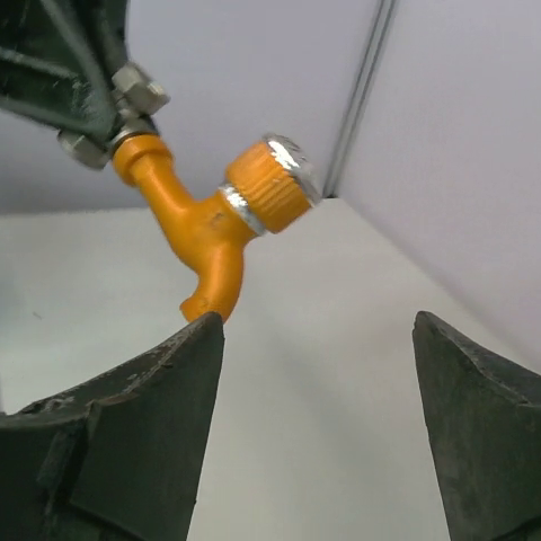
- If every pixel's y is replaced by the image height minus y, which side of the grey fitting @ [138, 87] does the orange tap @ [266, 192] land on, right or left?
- Right
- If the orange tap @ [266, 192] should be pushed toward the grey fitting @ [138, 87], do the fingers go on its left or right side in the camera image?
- Right
